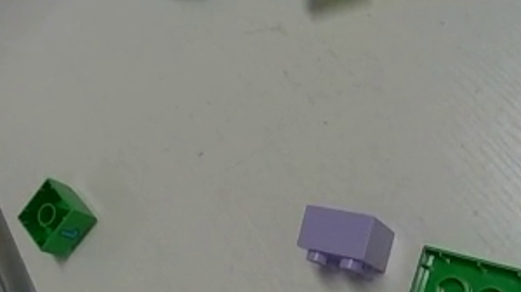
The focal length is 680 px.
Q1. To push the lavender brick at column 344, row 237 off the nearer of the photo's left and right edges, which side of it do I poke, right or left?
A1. left

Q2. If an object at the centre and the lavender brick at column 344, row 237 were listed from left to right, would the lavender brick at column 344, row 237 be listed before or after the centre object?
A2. after

